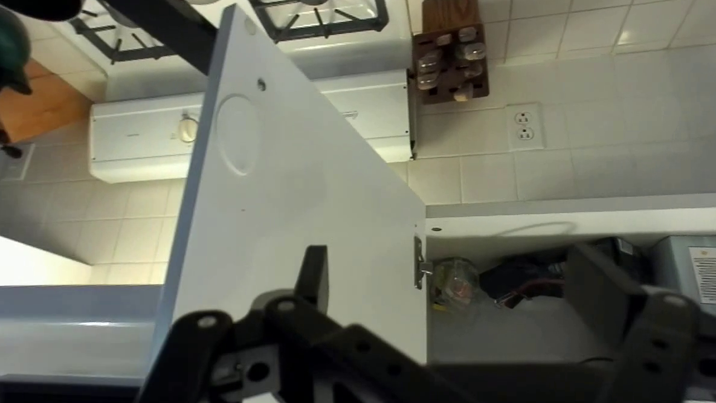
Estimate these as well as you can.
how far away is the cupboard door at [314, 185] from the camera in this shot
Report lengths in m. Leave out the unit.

0.36

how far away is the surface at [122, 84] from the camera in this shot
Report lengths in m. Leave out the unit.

1.10

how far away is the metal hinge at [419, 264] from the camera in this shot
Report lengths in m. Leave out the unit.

0.55

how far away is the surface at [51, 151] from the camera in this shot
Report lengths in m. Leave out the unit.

1.17

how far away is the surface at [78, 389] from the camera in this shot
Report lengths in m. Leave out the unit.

0.56

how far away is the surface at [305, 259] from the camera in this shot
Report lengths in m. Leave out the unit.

0.14

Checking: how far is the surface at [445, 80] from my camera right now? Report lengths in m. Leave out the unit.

0.68

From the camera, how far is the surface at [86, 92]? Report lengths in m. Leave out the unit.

1.14

